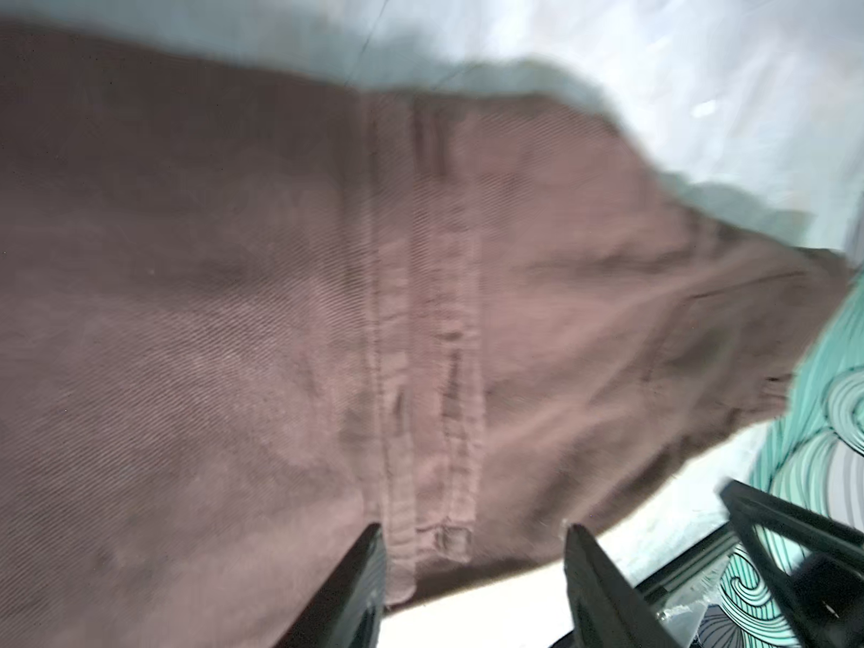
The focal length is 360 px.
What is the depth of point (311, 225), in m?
0.130
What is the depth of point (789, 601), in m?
0.181
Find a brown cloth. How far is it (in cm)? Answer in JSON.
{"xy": [325, 309], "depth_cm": 14.0}
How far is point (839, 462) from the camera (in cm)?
48.6
